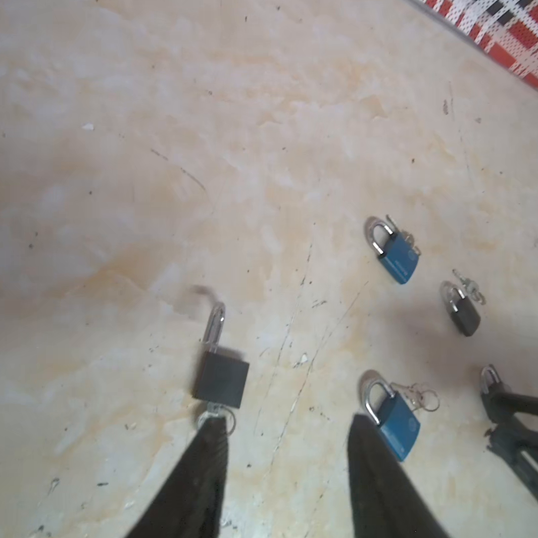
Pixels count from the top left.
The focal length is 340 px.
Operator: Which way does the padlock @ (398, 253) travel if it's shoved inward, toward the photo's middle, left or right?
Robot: Left
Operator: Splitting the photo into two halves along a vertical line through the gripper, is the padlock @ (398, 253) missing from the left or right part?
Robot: Left
